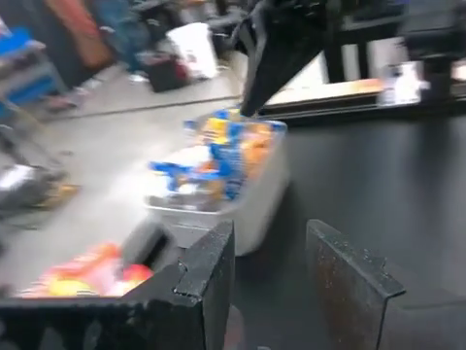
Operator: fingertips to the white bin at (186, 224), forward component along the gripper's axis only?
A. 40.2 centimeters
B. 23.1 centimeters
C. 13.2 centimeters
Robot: B. 23.1 centimeters
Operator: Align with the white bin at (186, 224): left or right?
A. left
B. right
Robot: A. left
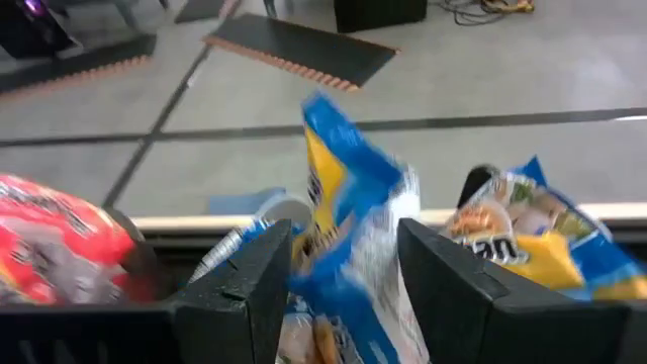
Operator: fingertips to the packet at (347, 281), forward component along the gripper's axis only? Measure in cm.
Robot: 0.6 centimeters
